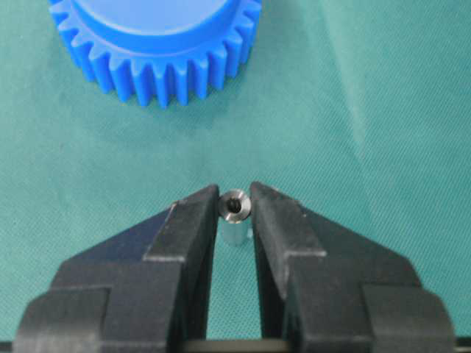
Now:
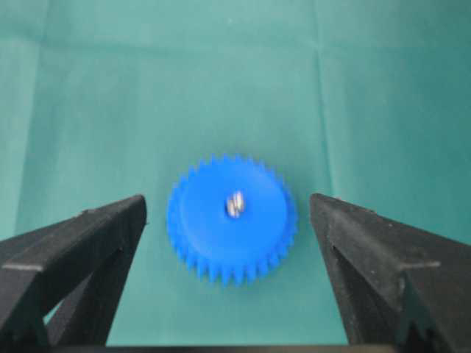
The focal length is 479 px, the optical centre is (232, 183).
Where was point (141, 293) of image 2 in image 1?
[43, 148]
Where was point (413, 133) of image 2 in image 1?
out of view
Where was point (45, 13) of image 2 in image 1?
out of view
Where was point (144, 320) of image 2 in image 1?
[50, 188]
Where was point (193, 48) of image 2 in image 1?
out of view
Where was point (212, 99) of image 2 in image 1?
out of view
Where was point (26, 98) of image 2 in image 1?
out of view
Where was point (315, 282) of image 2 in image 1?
[317, 107]
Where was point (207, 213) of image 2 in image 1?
out of view
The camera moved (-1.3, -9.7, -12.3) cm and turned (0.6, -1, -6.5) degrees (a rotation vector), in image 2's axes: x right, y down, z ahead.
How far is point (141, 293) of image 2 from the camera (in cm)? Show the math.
Same point in image 1: (43, 148)
Lens distortion: small
Corrected for the turn = (43, 148) rotated by (-0.6, 1, 6.5) degrees = (58, 133)
Disparity in y = 133 − 293 = -160 px
Pixels from centre = 133 − 183 = -50 px
Depth = (focal length × move down − pixels from centre × move ahead) ÷ disparity = (479 × (-9.7) − (-50) × (-12.3)) ÷ (-160) = (-4646.3 − 615) ÷ (-160) = -5261.3 ÷ (-160) = 32.9 cm
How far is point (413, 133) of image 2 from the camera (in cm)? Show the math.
Same point in image 1: out of view, so can't triangulate
Depth ≈ 37.7 cm
